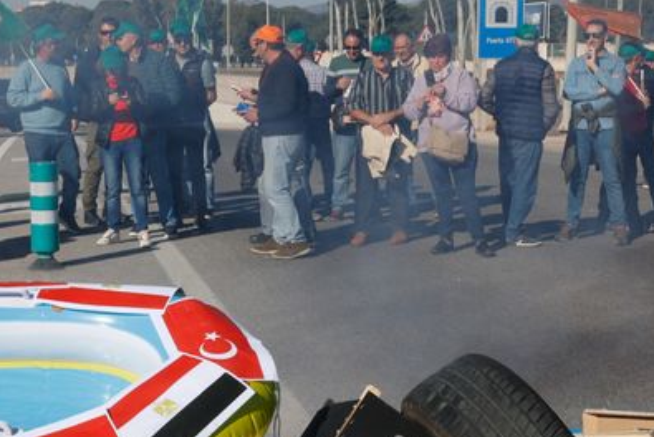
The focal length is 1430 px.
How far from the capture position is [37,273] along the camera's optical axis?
458 inches

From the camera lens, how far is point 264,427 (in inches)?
173

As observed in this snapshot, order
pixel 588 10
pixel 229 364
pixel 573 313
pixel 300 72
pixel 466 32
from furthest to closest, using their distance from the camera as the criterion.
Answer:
pixel 466 32 > pixel 588 10 > pixel 300 72 > pixel 573 313 > pixel 229 364

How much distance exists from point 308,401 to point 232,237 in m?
7.09

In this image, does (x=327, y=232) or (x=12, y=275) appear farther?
(x=327, y=232)

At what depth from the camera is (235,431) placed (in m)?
4.29

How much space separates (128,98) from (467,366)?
9525 millimetres

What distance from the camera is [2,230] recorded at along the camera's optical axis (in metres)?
14.7

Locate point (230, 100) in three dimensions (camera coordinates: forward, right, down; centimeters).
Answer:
(4517, -304, -373)

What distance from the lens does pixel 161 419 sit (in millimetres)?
4196

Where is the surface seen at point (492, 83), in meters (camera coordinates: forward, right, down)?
(13.45, 1.54, -1.26)

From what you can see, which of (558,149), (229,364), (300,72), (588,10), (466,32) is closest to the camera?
(229,364)

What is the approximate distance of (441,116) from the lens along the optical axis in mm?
12891

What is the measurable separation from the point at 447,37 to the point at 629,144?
2.75 meters

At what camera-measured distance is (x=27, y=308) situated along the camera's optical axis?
5.28 meters

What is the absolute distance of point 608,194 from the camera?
13844mm

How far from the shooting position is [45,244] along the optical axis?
1183cm

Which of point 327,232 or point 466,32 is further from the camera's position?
point 466,32

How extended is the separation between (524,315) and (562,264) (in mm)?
2529

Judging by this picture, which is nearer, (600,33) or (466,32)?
(600,33)

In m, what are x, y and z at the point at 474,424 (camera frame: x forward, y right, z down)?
(4.17, 0.43, 0.60)

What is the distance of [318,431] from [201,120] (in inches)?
388

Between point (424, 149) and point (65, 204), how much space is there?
3875 mm
